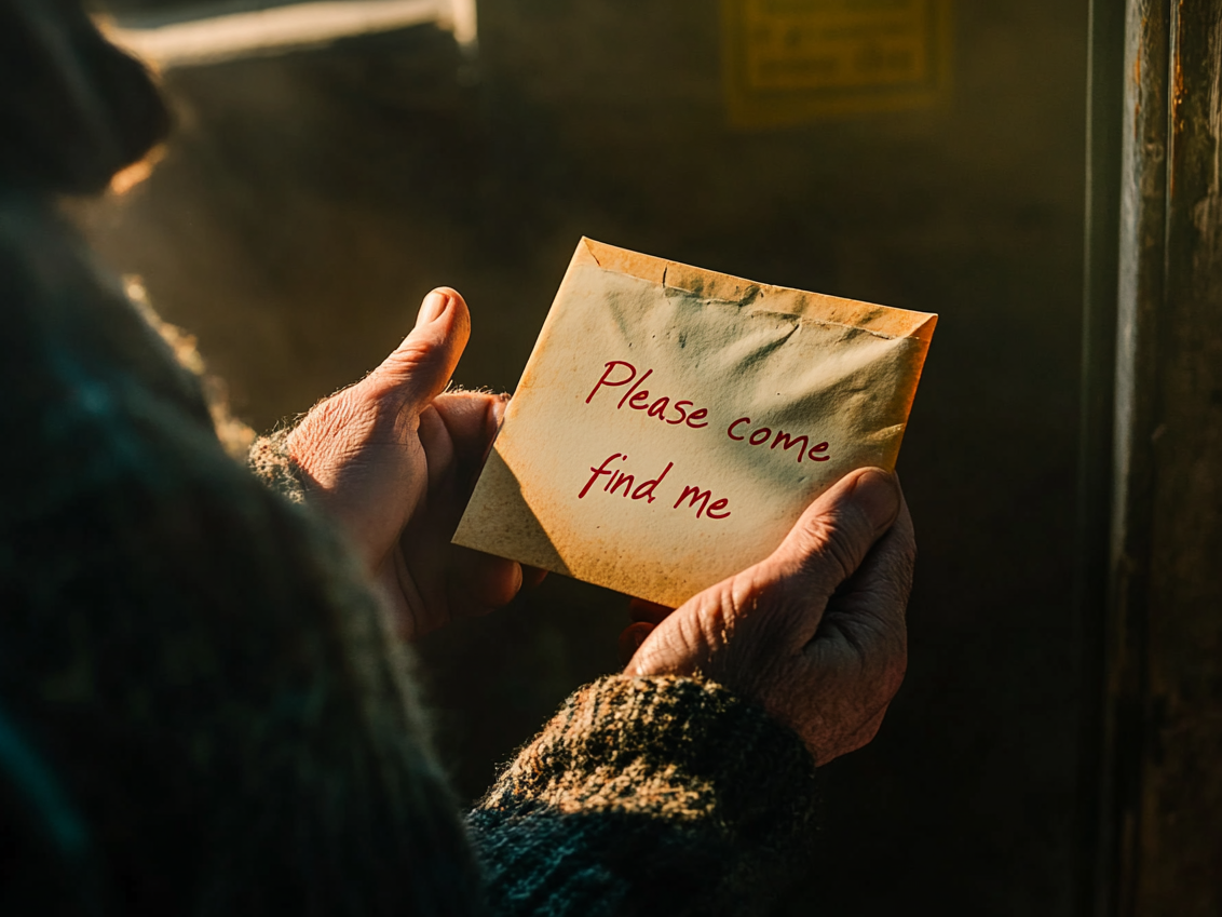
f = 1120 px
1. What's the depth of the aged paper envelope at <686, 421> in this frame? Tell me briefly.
Estimated at 16.6in.
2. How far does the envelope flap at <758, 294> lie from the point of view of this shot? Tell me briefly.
16.9in.
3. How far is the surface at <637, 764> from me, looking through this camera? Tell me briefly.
Roughly 13.1in.
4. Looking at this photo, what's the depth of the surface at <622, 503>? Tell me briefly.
Close to 16.6in.
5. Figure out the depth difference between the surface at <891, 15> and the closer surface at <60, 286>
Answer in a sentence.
The surface at <891, 15> is farther by 16.5in.
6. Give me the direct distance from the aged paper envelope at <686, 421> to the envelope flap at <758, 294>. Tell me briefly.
About 2.3in apart.
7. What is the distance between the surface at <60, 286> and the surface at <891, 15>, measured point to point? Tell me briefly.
22.0in or so.
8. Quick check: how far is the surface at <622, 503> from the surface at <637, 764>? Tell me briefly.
Best guess: 4.6in.
